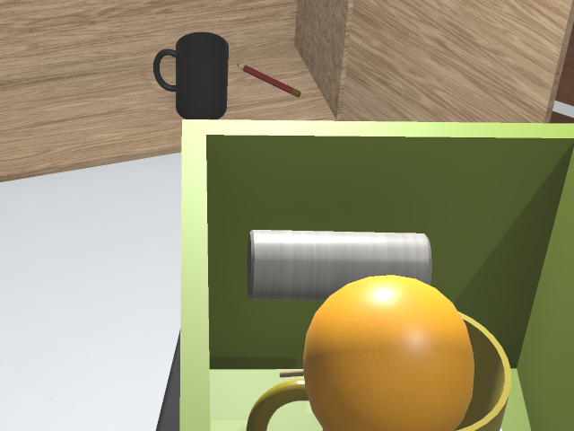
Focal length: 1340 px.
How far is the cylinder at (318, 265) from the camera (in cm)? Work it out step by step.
True size ≈ 8.5 cm
Opposite edges: (247, 264), (430, 268)
Apparent size = √((430 − 247)² + (268 − 264)²) = 183 px
Distance from the camera = focal length × true size / apparent size = 1340 × 8.5 / 183 = 62.2 cm
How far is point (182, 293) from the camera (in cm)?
55.5
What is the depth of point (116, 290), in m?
1.806
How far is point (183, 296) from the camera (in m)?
0.553
